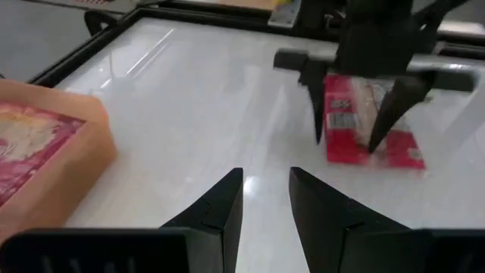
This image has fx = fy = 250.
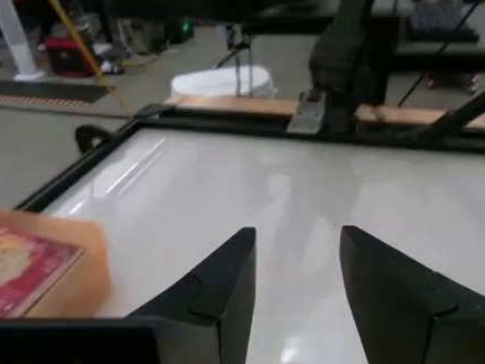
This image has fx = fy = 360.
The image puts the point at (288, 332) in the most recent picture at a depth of 0.313 m.
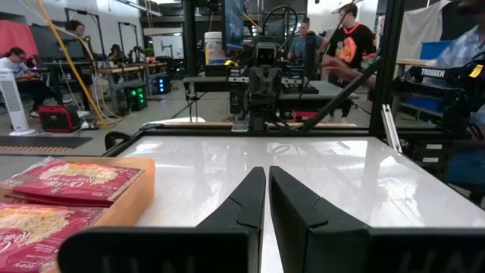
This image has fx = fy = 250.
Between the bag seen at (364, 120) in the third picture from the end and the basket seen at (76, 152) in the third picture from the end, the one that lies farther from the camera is the bag.
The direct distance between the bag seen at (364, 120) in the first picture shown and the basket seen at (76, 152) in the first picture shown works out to 0.325 m.
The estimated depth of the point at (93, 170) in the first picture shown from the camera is 0.253 m.
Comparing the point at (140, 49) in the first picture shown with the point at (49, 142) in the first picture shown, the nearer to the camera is the point at (49, 142) in the first picture shown.
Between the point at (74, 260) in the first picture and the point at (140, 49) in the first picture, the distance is 0.479 m.
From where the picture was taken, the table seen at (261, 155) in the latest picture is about 0.619 m away.
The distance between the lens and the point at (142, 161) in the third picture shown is 0.435 m.
